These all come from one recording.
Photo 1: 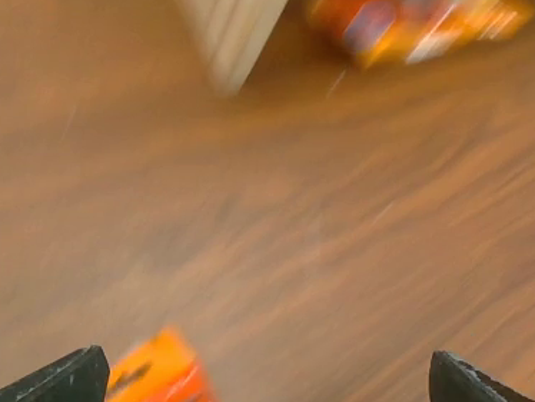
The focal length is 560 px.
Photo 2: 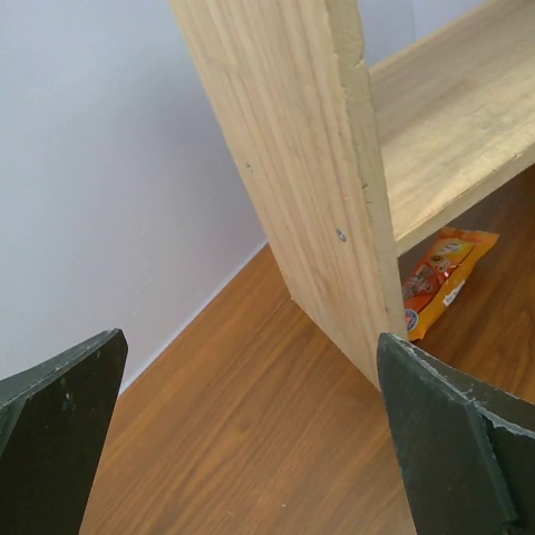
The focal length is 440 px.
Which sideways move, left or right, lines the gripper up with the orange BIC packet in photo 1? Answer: right
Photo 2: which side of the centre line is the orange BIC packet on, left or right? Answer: right
